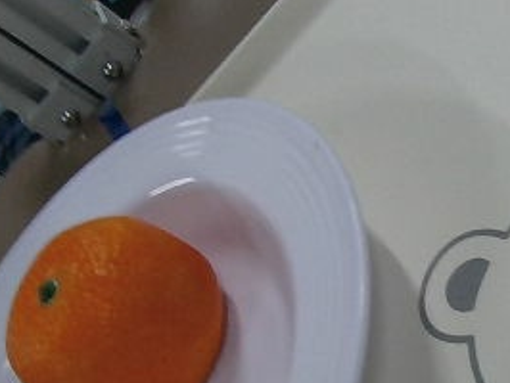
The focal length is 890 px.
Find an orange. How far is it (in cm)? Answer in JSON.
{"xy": [115, 322], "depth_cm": 27.0}
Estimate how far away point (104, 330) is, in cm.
27.0
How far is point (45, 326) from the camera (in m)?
0.27
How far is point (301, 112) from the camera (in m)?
0.34
